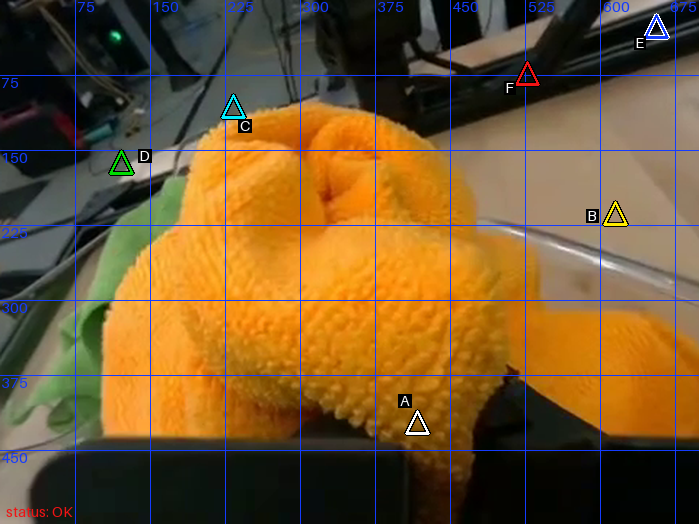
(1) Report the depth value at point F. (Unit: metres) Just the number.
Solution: 0.42
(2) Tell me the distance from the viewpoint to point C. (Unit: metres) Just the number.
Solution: 3.13
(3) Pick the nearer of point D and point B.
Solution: point B
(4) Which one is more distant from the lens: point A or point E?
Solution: point E
